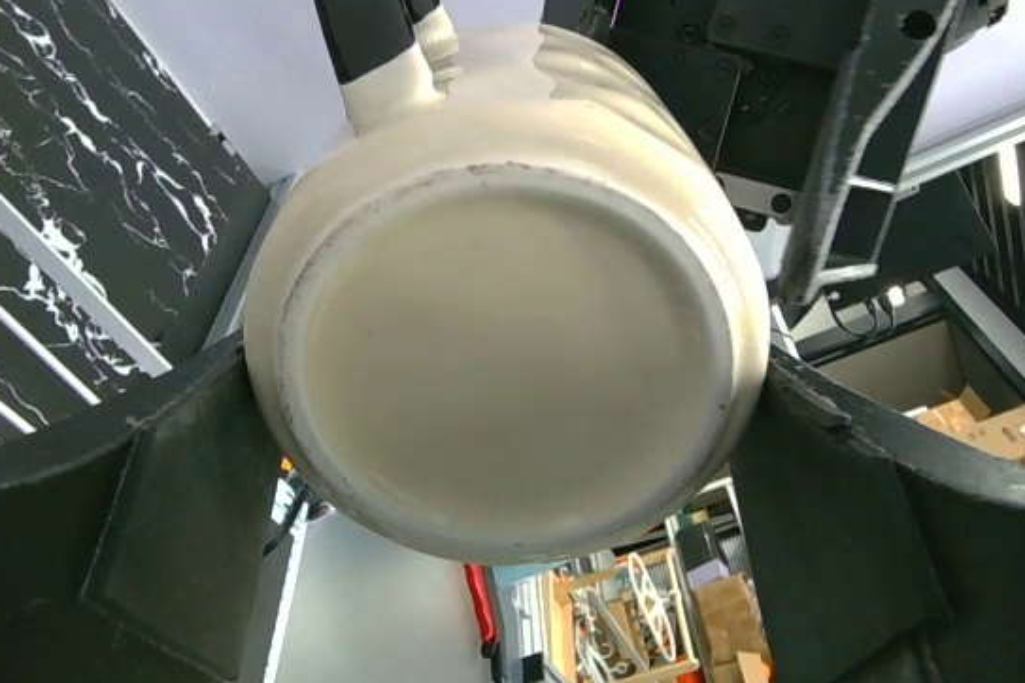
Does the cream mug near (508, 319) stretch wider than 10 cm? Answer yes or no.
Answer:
No
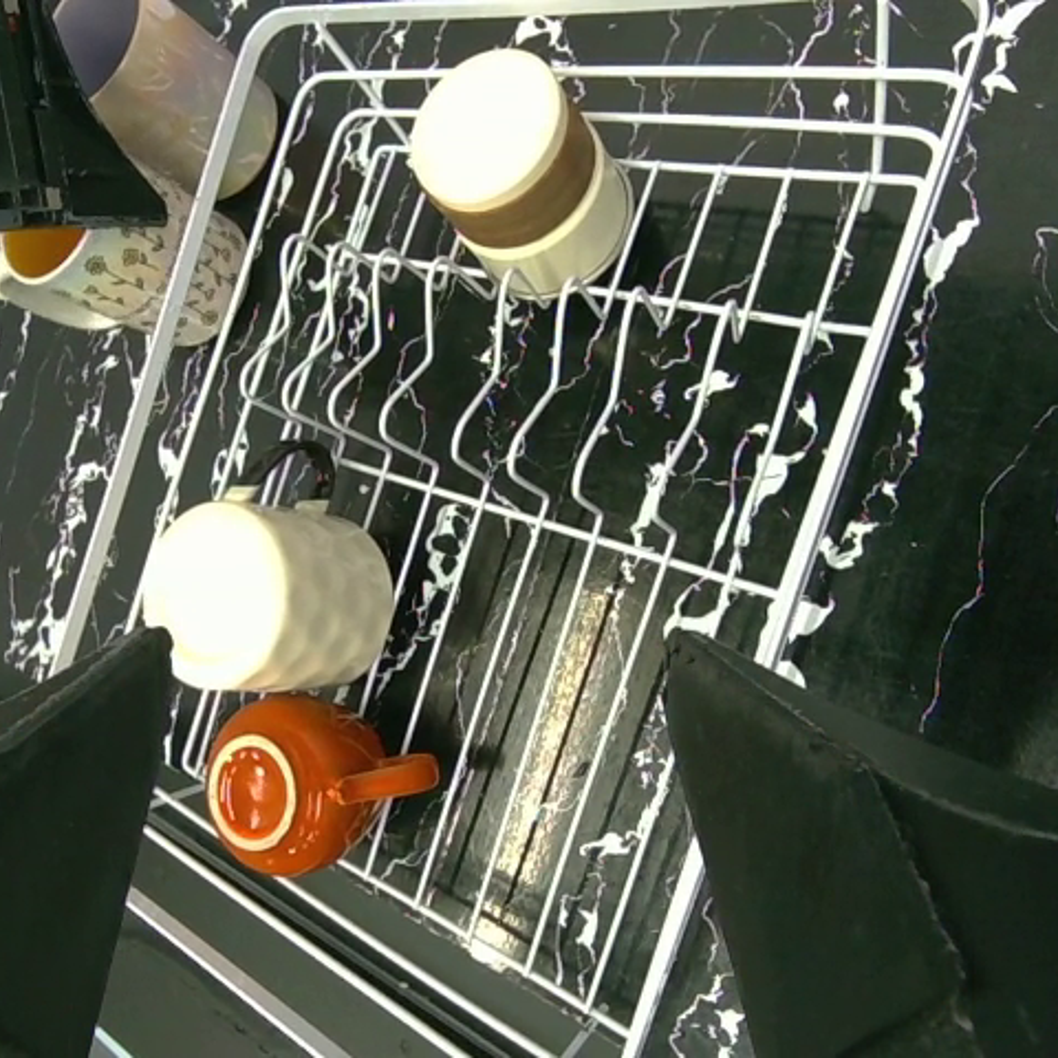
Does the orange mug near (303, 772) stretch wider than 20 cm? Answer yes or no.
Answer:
No
